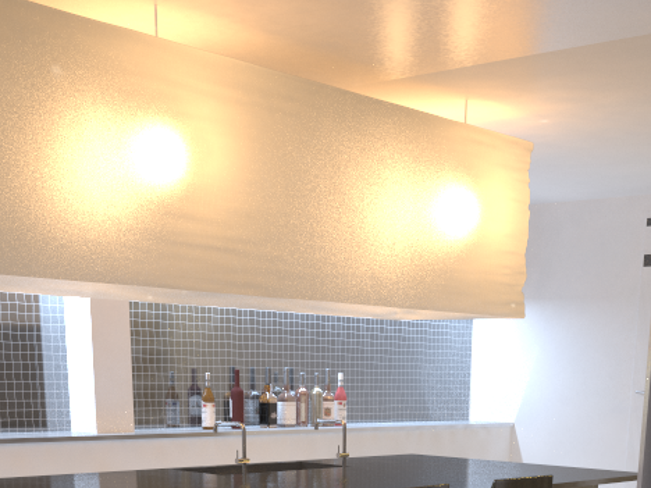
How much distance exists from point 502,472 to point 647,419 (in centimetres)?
79

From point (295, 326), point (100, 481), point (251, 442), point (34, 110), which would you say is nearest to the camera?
point (34, 110)

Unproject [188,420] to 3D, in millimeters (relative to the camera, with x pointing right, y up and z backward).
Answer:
(-443, -531, -3775)

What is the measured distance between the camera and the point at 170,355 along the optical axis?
3.75 meters

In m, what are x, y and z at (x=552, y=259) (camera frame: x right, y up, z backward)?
(0.86, -0.05, -4.65)

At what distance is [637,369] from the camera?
433cm

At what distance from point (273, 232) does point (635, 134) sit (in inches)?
50.8

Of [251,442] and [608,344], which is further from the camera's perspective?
[608,344]

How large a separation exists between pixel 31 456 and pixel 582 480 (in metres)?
1.45

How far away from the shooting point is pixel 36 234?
2.12 metres

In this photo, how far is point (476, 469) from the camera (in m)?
2.98

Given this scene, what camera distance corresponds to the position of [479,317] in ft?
10.6

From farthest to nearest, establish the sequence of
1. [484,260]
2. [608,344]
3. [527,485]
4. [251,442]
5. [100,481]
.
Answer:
1. [608,344]
2. [251,442]
3. [484,260]
4. [100,481]
5. [527,485]

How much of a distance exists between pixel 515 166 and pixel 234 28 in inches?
35.1

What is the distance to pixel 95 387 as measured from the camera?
3.39 m

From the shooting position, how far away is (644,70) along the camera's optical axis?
107 inches

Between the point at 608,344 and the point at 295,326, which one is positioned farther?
the point at 608,344

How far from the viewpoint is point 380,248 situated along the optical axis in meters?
2.74

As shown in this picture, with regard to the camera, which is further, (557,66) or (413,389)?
(413,389)

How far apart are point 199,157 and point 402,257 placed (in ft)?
1.97

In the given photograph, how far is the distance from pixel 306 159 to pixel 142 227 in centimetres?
45

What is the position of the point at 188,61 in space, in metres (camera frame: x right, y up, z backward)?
(-0.24, 0.30, -2.39)

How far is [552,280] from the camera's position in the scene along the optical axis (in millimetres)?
4637
